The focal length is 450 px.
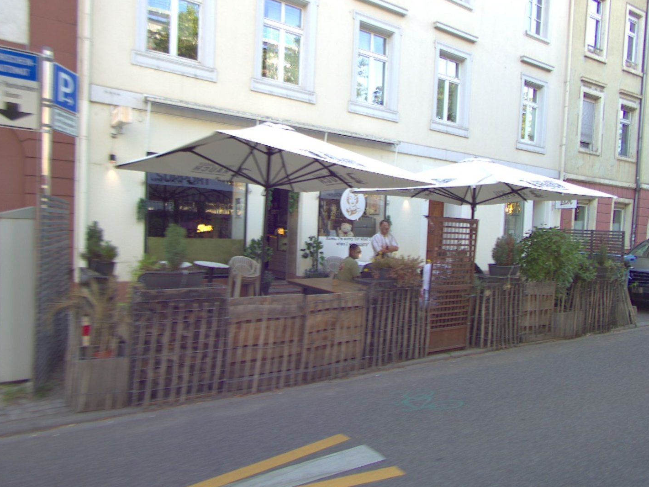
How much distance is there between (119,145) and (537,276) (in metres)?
7.45

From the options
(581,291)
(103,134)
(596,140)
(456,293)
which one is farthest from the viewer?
(596,140)

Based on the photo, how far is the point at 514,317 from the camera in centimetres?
725

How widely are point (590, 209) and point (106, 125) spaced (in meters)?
16.9

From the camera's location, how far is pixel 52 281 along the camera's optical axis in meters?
4.71

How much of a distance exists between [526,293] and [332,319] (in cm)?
389

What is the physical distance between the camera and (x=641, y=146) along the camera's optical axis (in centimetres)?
1881

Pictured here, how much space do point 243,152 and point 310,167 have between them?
4.64ft

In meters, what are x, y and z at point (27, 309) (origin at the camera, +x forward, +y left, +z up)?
(3.85, 2.68, -0.57)

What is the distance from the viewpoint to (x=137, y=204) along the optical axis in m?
7.97

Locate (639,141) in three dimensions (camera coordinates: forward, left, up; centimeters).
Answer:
(1869, -1227, 383)

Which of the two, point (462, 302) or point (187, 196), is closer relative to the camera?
point (462, 302)

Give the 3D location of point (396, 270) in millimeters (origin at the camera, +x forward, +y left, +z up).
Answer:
(5676, -879, -322)

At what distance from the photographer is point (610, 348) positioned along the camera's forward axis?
22.6 ft

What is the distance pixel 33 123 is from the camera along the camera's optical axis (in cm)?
425

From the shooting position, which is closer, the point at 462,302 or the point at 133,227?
the point at 462,302

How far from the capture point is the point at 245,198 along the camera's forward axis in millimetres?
9274

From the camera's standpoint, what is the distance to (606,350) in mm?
6822

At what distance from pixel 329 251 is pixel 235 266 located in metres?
2.44

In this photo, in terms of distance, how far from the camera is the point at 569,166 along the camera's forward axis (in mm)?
16609

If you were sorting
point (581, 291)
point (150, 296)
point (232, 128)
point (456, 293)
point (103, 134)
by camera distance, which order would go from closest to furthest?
point (150, 296)
point (232, 128)
point (456, 293)
point (103, 134)
point (581, 291)

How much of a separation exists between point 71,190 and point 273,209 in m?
6.44

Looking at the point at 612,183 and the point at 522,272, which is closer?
the point at 522,272
